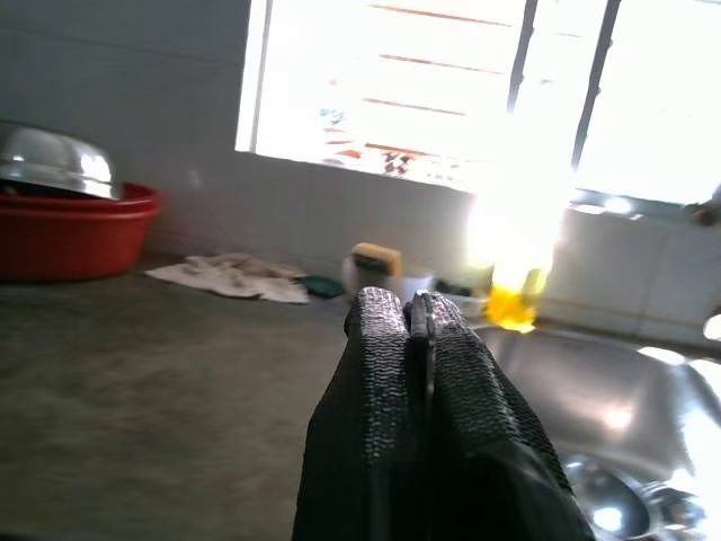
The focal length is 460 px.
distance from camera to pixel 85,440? Its depth is about 27.9cm.
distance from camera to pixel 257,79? Its depth is about 79.0cm.
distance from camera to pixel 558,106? Its depth is about 79.1cm.
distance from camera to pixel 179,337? Its depth is about 45.1cm.
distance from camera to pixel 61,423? Its depth is about 29.1cm.
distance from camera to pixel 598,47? Its depth is about 74.8cm.
